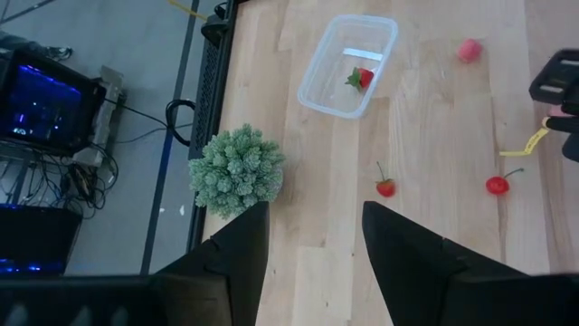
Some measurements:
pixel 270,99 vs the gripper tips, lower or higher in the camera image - higher
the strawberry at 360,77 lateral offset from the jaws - right by 10.1 centimeters
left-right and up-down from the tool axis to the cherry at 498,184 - right by 25.2 centimeters; down by 9.3 centimeters
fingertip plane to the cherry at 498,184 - 24.5 centimeters
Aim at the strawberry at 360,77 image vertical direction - up
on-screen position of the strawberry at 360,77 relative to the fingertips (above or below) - above
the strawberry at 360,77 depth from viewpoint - 47.9 centimeters
